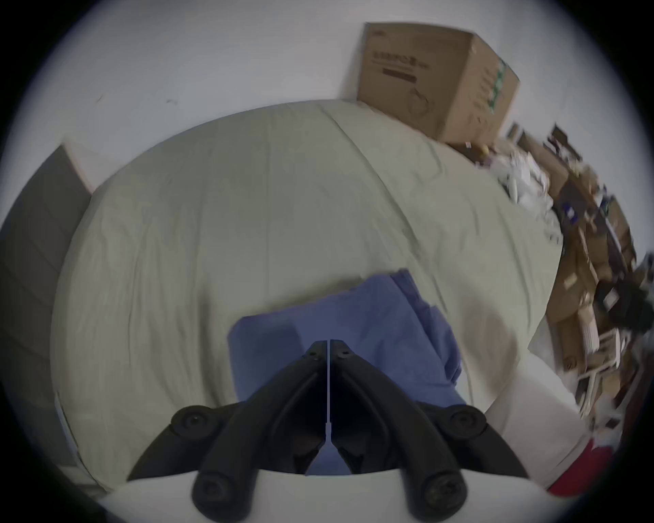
What is the distance between the camera and the surface at (361, 170)?
Options: 20.8 centimetres | 35.8 centimetres
=> 35.8 centimetres
Guess how far the surface at (231, 271) is from the lens.
Options: 67.0 centimetres | 14.5 centimetres | 24.1 centimetres | 40.2 centimetres
=> 24.1 centimetres
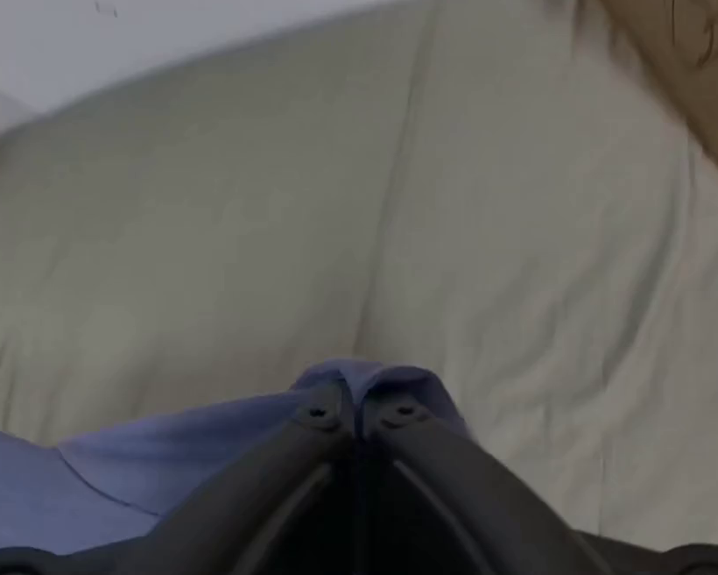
What is the distance between the camera and the surface at (466, 397)?
Options: 40.0 centimetres | 81.4 centimetres
=> 40.0 centimetres
Guess how far the surface at (77, 286) is from the lens.
Options: 110.4 centimetres | 60.2 centimetres | 202.3 centimetres
=> 60.2 centimetres
